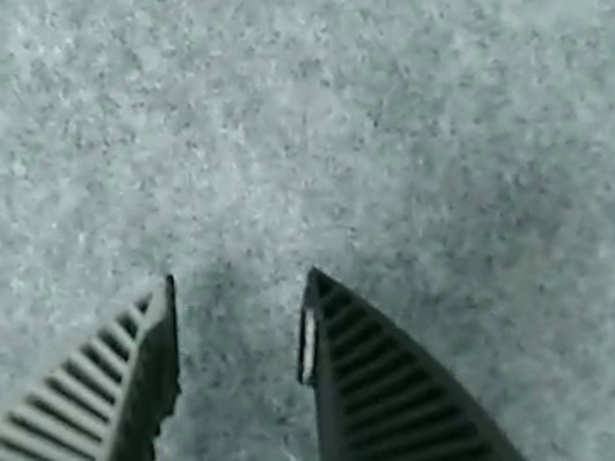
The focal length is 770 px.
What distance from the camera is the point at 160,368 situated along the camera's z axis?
0.11 meters

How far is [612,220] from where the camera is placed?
0.515 feet

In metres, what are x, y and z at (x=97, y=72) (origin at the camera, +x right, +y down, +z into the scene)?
(-0.037, -0.028, 0.134)

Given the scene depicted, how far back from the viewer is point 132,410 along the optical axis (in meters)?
0.10

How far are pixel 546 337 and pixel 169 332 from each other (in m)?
0.08

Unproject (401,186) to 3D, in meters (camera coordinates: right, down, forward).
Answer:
(0.018, -0.008, 0.147)

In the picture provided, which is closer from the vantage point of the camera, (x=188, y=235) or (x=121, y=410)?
(x=121, y=410)

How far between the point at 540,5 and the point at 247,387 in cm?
9.1

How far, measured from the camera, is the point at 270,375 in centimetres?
14.4

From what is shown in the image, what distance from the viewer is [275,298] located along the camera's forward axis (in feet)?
0.47

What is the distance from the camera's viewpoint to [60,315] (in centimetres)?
13.6

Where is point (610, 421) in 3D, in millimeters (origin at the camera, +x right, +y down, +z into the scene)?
(60, 38, 161)

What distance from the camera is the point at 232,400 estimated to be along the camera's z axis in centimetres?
14.3

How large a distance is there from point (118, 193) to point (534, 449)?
0.10 m

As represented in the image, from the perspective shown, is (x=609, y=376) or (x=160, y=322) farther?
(x=609, y=376)

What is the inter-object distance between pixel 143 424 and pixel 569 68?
0.10 metres

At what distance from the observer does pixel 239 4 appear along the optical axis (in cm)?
13.9

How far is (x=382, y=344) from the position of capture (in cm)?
11.5

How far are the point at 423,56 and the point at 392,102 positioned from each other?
0.41 inches

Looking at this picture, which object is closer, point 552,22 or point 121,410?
point 121,410

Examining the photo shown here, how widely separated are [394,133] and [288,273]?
33 mm
